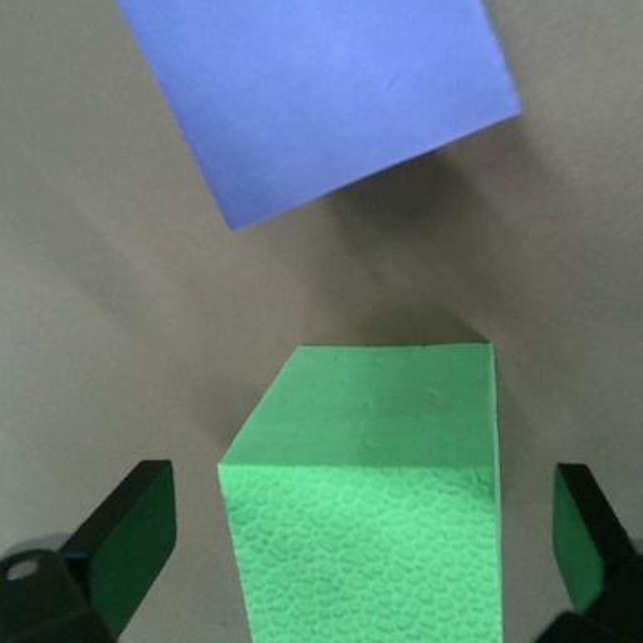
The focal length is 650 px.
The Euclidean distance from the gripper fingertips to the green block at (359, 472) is thirty-four millimetres.
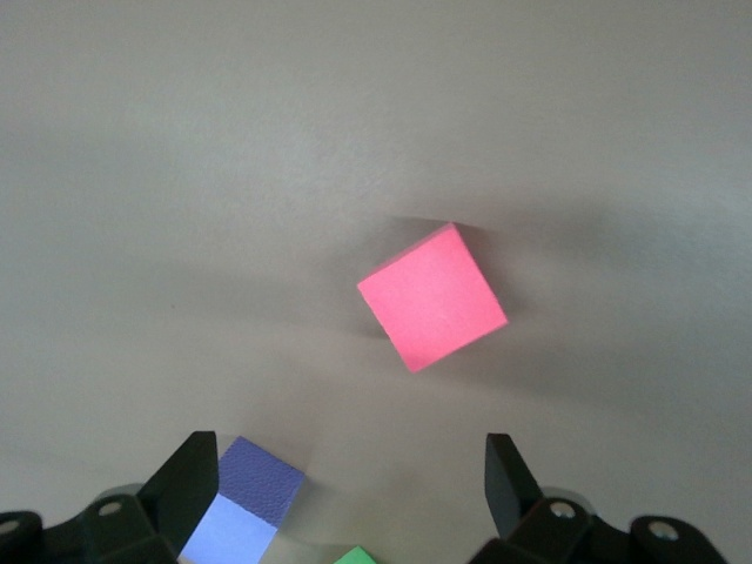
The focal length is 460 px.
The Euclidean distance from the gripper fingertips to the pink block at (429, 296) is one hundred nine millimetres.
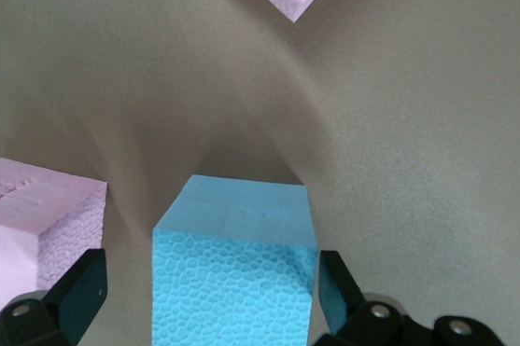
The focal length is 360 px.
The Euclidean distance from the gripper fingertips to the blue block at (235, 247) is forty-five millimetres.
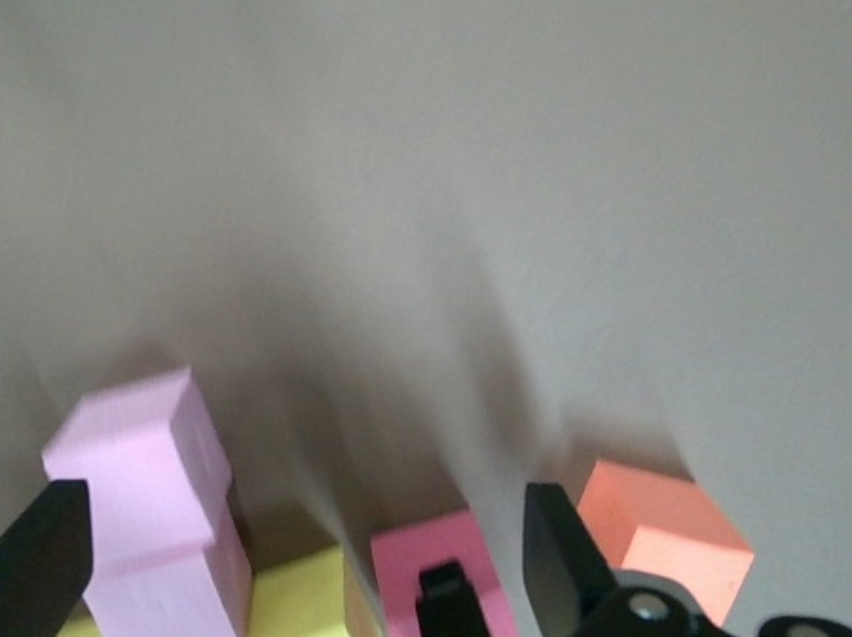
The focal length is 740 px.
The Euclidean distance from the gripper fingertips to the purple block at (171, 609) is two hundred twenty-three millimetres.
